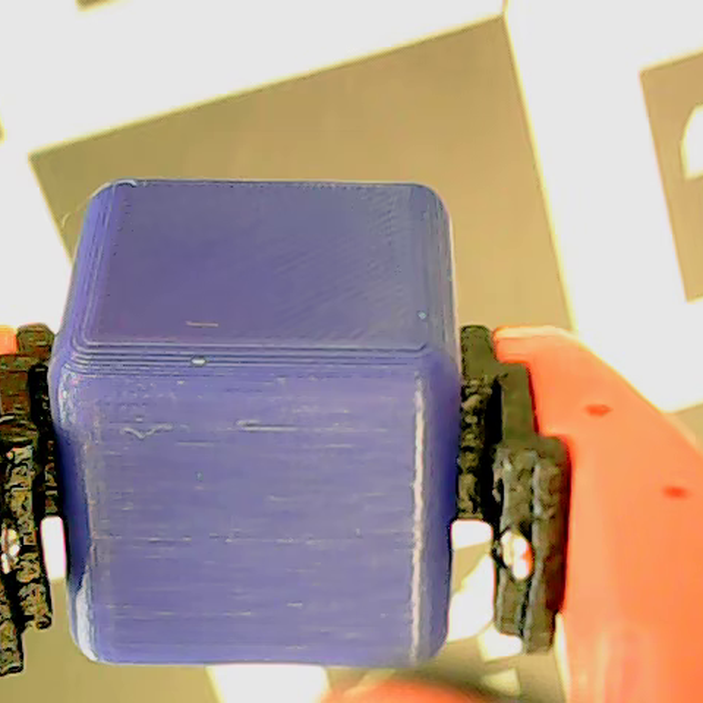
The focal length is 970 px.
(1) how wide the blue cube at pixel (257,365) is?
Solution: 4.6 cm
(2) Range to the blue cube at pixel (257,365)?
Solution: 10.6 cm
